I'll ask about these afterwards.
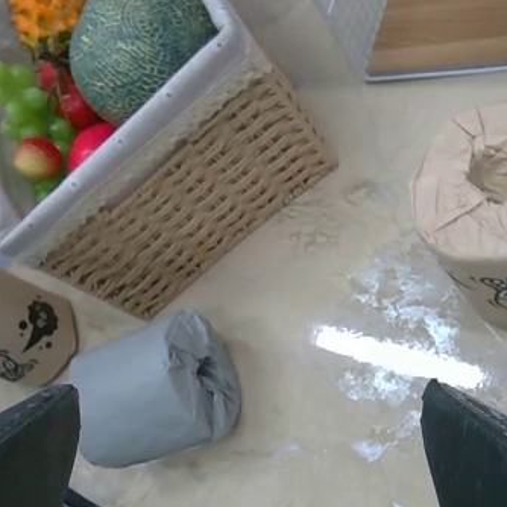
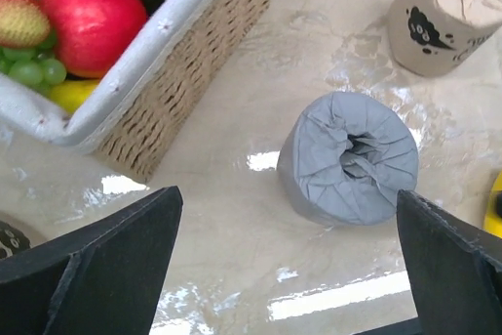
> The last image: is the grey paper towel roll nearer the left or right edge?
right
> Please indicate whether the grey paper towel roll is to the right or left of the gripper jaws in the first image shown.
left
